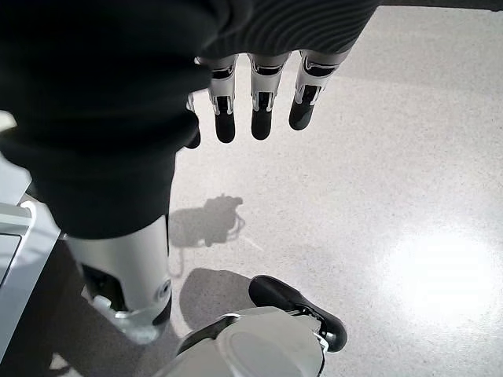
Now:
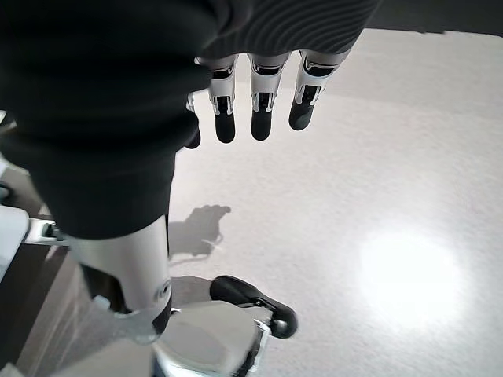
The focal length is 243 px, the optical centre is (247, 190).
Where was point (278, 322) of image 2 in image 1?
[327, 334]
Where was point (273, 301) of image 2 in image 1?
[320, 311]
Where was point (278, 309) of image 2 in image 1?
[326, 319]
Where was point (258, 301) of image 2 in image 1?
[304, 309]
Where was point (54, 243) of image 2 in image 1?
hidden
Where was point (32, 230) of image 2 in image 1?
hidden
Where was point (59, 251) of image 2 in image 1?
hidden
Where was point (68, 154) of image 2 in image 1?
on the gripper
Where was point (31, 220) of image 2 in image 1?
hidden
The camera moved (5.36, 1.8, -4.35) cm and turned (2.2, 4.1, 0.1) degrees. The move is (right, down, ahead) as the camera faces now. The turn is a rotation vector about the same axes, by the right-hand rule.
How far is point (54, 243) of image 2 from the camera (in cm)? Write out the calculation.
In image 1: hidden, so can't triangulate
Depth: about 66.4 cm
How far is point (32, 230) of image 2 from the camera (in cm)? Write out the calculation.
In image 1: hidden, so can't triangulate
Depth: about 61.5 cm
